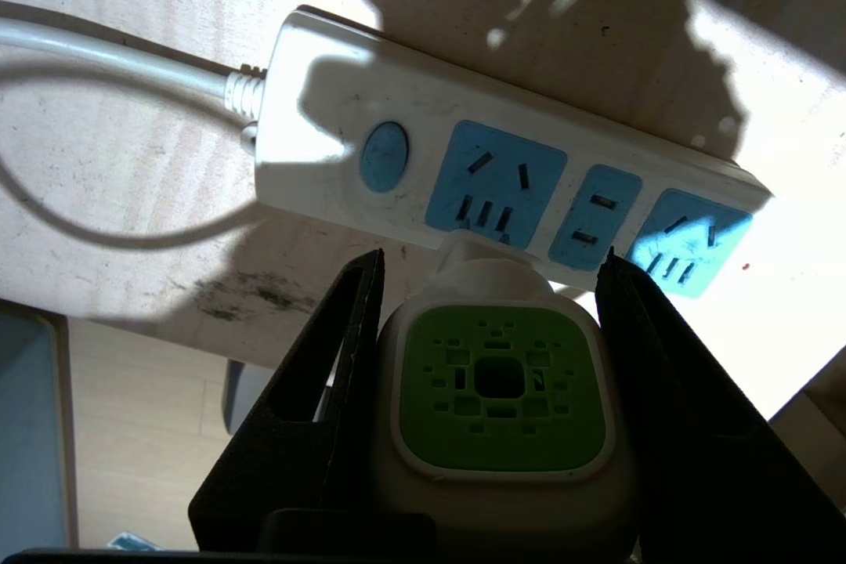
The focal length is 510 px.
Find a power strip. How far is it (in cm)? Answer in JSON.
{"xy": [411, 150], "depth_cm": 14.8}
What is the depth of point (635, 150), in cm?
15.0
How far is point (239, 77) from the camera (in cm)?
15.9
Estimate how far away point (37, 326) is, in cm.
105.0
